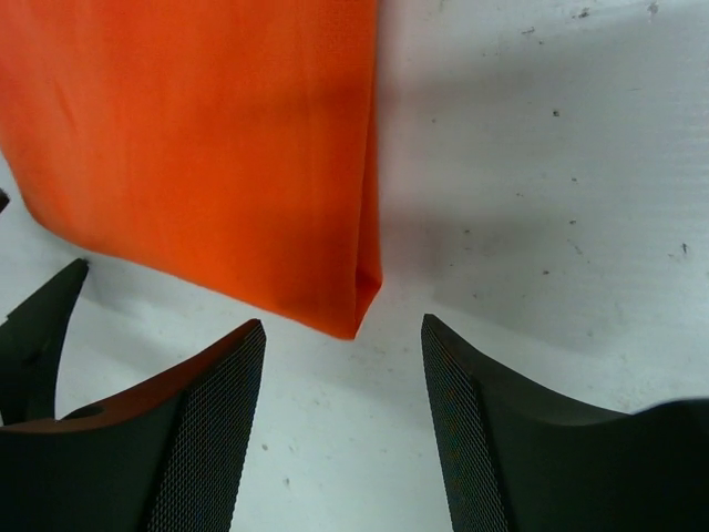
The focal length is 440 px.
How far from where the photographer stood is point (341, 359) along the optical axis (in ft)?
0.659

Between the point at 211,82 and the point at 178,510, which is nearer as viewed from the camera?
the point at 178,510

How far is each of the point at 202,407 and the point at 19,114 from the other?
255 millimetres

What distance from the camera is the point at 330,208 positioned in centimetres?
16.1

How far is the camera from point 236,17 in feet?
0.489

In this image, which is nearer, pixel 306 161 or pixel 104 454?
pixel 104 454

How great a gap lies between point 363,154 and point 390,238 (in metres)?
0.032

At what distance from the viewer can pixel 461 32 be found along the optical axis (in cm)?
12.1

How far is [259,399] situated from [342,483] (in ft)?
0.218

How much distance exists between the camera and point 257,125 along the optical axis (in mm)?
164

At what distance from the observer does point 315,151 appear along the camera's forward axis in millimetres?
154

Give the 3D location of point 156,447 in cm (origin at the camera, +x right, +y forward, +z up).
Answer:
(-3.3, 7.1, -2.9)

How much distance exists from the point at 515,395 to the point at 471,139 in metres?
0.081

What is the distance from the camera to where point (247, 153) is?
172 mm

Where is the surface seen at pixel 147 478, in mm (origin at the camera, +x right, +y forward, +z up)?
(-33, 68, -33)

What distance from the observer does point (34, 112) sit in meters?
0.241

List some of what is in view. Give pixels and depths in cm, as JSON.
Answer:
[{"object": "orange t-shirt", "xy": [201, 145], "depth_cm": 18.5}]
